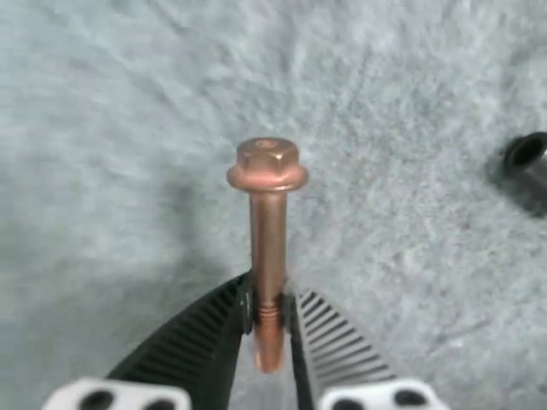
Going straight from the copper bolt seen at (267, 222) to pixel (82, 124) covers 3 inches.
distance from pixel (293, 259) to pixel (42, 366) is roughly 5 inches
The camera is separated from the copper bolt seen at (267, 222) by 4 inches.
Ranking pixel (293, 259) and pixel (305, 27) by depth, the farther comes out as pixel (293, 259).
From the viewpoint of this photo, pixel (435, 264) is 6 inches away.
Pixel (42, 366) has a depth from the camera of 7 inches.
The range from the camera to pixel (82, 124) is 5 inches.
